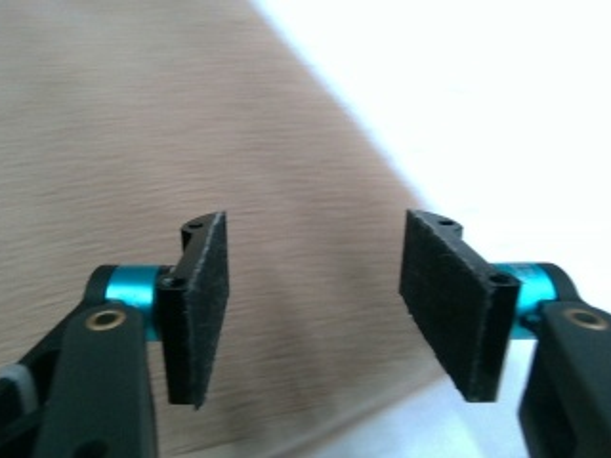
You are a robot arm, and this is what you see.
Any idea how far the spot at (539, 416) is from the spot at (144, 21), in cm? 29.4 centimetres
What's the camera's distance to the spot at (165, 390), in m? 0.127 metres
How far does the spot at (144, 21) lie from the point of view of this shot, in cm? 26.4 centimetres
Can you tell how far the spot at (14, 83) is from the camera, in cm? 23.4 centimetres
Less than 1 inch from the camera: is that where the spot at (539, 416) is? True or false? false
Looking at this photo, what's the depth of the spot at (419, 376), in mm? 142 millimetres
